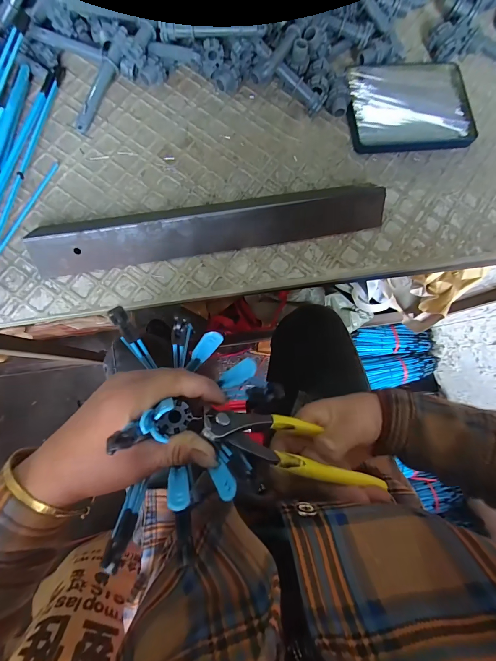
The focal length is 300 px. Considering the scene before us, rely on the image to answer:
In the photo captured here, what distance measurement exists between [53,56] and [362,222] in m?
0.333

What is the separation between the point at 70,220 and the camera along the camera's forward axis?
27.4 centimetres

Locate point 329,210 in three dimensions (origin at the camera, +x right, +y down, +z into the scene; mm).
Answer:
(76, -111, 278)

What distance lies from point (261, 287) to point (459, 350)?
94.6 centimetres

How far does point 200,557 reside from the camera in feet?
0.672

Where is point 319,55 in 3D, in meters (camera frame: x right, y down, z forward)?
(0.071, -0.271, 0.294)

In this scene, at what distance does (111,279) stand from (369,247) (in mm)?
247

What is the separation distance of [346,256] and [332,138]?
0.418 feet

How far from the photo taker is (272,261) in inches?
11.21

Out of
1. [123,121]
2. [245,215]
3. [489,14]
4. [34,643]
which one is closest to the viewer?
[245,215]

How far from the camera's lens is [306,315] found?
1.764ft

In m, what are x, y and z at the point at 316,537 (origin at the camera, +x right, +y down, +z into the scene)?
(0.041, 0.124, 0.178)

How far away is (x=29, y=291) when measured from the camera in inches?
10.32

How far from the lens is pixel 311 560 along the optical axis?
16.8 centimetres

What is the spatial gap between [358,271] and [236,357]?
0.772 m

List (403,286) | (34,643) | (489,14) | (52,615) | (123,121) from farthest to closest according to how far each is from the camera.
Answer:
1. (403,286)
2. (52,615)
3. (34,643)
4. (489,14)
5. (123,121)

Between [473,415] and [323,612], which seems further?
[473,415]

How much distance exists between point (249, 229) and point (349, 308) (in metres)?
0.693

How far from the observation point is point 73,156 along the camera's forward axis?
283 millimetres

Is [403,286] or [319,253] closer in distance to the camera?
[319,253]

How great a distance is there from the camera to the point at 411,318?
2.866ft

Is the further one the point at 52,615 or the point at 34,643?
the point at 52,615

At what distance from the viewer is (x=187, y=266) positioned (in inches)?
10.91
